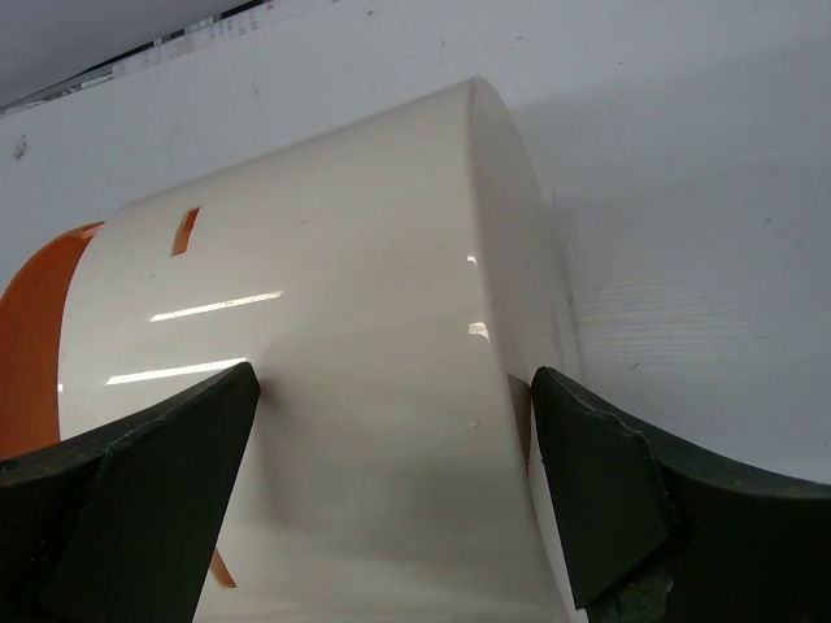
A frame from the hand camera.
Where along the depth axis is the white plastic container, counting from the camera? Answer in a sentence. The depth of the white plastic container is 5.5 inches.
